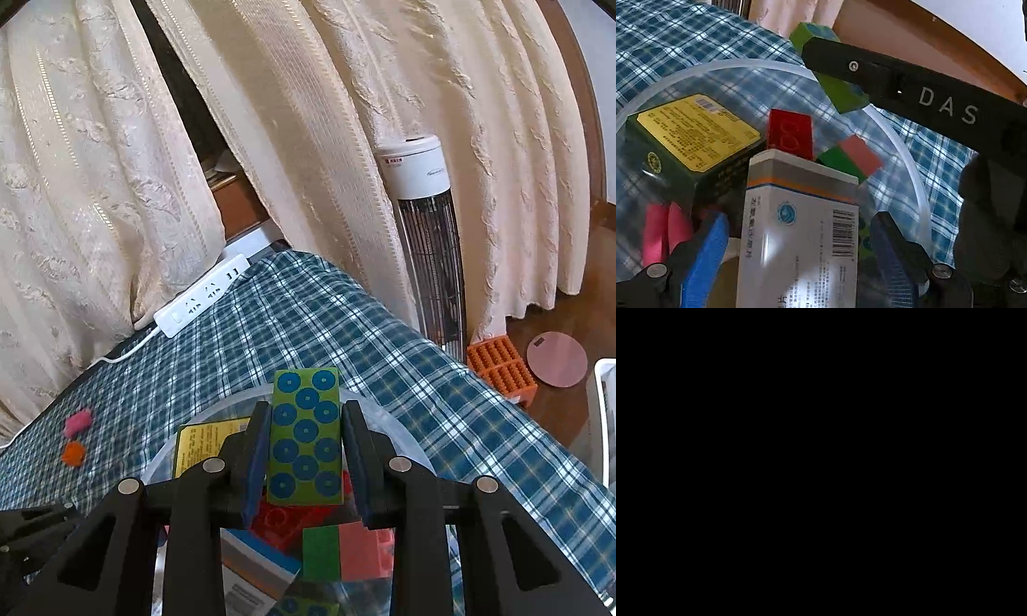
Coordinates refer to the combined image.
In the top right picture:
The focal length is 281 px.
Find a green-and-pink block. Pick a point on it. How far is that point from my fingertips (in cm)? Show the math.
Where the fingertips would meet: at (796, 214), depth ≈ 13.1 cm
Green-and-pink block: at (852, 158), depth ≈ 18.7 cm
Forward = object depth − fingertip depth = 18.7 − 13.1 = 5.6 cm
Right of the fingertips ≈ 3.7 cm
Down from the fingertips ≈ -2.3 cm
Distance = √(forward² + right² + down²) = √(5.6² + 3.7² + (-2.3)²) = 7.1 cm
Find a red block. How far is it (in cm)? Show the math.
Pixel: (790, 132)
Opposite edges: (768, 129), (812, 138)
Span in pixels = √((812 − 768)² + (138 − 129)²) = 45 px
Physical span ≈ 3.1 cm
Distance = focal length × physical span / span in pixels = 281 × 3.1 / 45 = 19.4 cm
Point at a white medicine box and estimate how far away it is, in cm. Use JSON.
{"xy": [801, 270], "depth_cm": 12.2}
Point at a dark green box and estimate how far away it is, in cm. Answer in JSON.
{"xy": [694, 143], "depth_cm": 14.9}
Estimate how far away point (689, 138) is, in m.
0.150
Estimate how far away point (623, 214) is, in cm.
15.8
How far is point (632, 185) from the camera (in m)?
0.170
